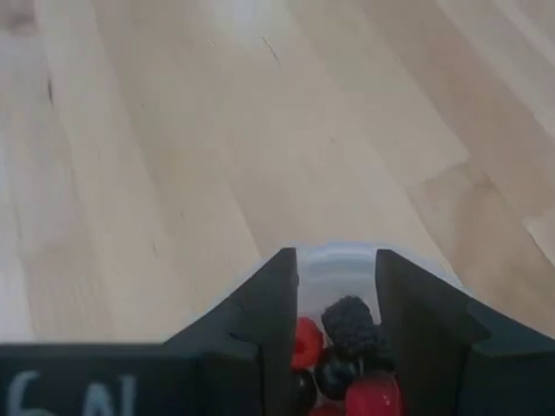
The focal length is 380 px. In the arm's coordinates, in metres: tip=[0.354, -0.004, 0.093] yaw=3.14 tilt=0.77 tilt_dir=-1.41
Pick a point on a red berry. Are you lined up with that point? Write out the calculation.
Red berry: at (309, 335)
Going straight down, the gripper lands at: (355, 304)
Gap right in the picture ≈ -0.022 m
Gap up in the picture ≈ -0.013 m
Picture right, in the arm's axes = (cos(yaw), sin(yaw)) = (cos(3.14), sin(3.14)) = (-1.000, 0.002)
Picture up, in the arm's axes = (-sin(yaw), cos(yaw)) = (-0.002, -1.000)
Move = gap right · picture right + gap up · picture up = -0.022 · (-1.000, 0.002) + (-0.013) · (-0.002, -1.000) = (0.022, 0.013) m
Target = tip + move = (0.354, -0.004) + (0.022, 0.013) = (0.376, 0.009) m
Distance to move = √(0.022² + 0.013²) = 0.026 m
Lined up (within 0.02 m)? 0.026 ≥ 0.02, so no
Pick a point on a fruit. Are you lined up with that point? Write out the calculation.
Fruit: at (337, 368)
Going straight down, the gripper lands at: (355, 304)
Gap right in the picture ≈ -0.010 m
Gap up in the picture ≈ -0.027 m
Picture right, in the arm's axes = (cos(yaw), sin(yaw)) = (cos(3.14), sin(3.14)) = (-1.000, 0.002)
Picture up, in the arm's axes = (-sin(yaw), cos(yaw)) = (-0.002, -1.000)
Move = gap right · picture right + gap up · picture up = -0.010 · (-1.000, 0.002) + (-0.027) · (-0.002, -1.000) = (0.010, 0.027) m
Target = tip + move = (0.354, -0.004) + (0.010, 0.027) = (0.364, 0.023) m
Distance to move = √(0.010² + 0.027²) = 0.029 m
Lined up (within 0.02 m)? 0.029 ≥ 0.02, so no
